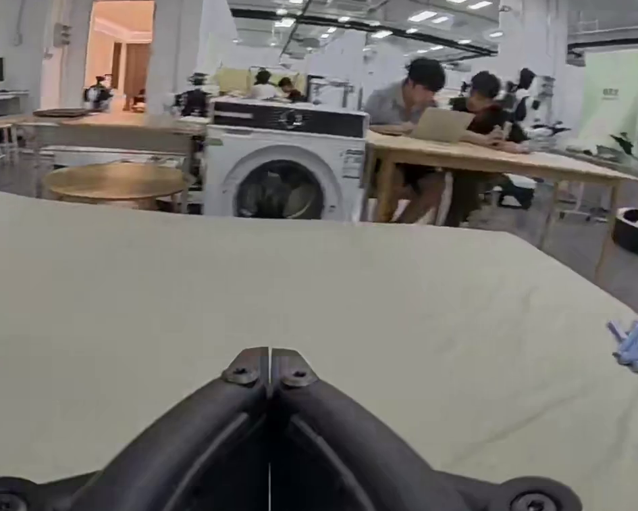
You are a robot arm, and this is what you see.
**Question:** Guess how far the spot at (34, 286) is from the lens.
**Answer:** It's 46.9 cm away.

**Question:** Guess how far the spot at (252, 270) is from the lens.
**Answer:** It's 66.7 cm away.

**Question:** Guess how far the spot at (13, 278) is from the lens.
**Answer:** It's 46.9 cm away.

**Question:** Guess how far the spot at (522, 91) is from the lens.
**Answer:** It's 372.2 cm away.

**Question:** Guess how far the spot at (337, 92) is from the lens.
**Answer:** It's 721.0 cm away.

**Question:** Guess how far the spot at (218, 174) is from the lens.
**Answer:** It's 133.4 cm away.

